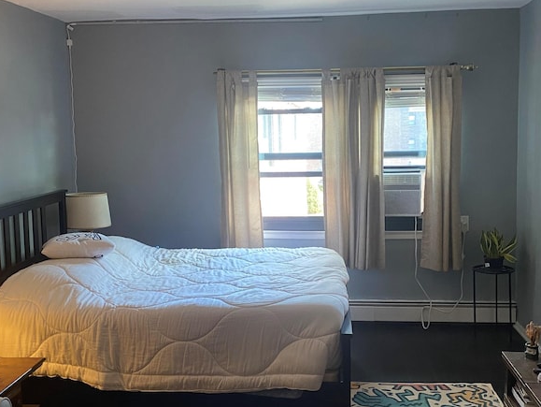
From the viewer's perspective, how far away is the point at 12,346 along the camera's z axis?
3091mm

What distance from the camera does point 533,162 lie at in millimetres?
4249

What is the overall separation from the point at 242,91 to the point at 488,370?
8.71 feet

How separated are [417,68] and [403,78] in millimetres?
124

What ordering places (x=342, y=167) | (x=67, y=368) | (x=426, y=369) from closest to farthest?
(x=67, y=368) < (x=426, y=369) < (x=342, y=167)

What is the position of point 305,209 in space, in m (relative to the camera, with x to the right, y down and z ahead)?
(0.28, 0.05, 4.91)

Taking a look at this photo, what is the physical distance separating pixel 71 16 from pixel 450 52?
2905 millimetres

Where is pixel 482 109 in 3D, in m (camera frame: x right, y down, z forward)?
(1.63, -0.72, 4.61)

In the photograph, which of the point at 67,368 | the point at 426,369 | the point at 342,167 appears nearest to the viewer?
the point at 67,368

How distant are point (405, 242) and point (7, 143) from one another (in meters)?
3.01

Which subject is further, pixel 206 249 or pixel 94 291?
pixel 206 249

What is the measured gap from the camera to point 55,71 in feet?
15.1

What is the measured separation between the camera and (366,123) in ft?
15.0

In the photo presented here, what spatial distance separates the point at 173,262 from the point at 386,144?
192 cm

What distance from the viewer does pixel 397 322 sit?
190 inches

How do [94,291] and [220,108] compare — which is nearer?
[94,291]

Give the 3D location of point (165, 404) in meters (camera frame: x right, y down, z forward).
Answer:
(-0.53, 1.02, 3.05)

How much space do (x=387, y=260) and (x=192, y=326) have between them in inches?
90.0

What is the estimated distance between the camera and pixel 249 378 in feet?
9.62

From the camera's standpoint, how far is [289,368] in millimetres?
2899

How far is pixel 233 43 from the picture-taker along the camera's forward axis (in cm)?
474

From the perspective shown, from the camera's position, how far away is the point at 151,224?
4.98m

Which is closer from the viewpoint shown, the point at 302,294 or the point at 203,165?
the point at 302,294
